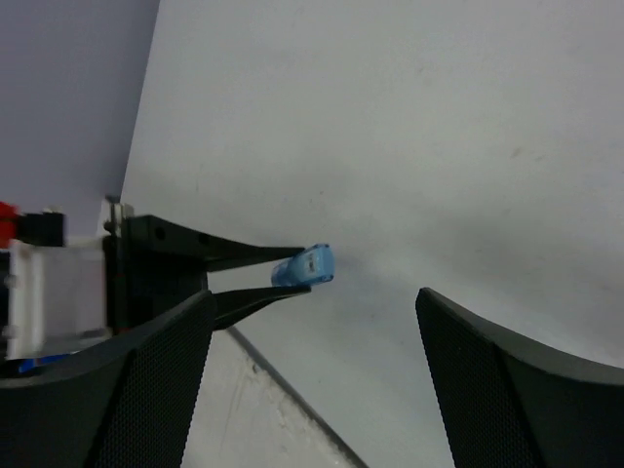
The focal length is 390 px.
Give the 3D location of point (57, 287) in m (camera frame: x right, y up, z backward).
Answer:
(-0.102, -0.018, -0.147)

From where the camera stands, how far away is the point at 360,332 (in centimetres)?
32.4

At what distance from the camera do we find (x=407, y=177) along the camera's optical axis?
0.299 meters

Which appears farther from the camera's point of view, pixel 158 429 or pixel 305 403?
pixel 305 403

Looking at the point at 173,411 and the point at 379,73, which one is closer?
the point at 173,411

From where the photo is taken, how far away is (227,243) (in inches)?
9.89

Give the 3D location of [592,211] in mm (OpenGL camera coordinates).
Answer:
(155, 17, -216)

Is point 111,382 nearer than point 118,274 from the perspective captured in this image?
Yes

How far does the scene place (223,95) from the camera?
48.4 cm

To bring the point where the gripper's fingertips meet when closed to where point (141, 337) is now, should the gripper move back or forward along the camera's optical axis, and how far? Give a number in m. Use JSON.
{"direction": "back", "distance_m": 0.054}

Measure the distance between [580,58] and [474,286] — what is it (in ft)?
0.496

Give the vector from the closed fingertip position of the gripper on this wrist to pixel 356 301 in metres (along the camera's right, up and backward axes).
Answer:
(0.033, -0.035, -0.179)

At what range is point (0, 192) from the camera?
0.631m

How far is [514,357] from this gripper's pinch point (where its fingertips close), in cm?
8.1

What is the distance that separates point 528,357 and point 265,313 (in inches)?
13.74

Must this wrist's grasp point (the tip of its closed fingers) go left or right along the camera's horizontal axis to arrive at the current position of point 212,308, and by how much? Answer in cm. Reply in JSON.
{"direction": "left", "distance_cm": 4.0}

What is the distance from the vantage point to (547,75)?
23.4 cm

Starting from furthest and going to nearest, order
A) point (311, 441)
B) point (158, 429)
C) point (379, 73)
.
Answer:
point (311, 441) > point (379, 73) > point (158, 429)

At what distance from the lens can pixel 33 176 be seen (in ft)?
2.137

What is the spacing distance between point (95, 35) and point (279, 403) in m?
0.649

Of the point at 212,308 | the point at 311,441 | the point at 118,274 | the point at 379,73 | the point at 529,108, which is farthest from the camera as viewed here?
the point at 311,441

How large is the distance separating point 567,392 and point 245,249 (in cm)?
21.7

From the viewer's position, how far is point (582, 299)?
0.713 ft

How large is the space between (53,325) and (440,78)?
0.281m

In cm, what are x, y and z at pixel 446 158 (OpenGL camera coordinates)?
(9.2, 5.9, -27.8)

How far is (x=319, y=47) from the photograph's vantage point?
1.216 feet

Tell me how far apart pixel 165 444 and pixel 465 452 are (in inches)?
3.20
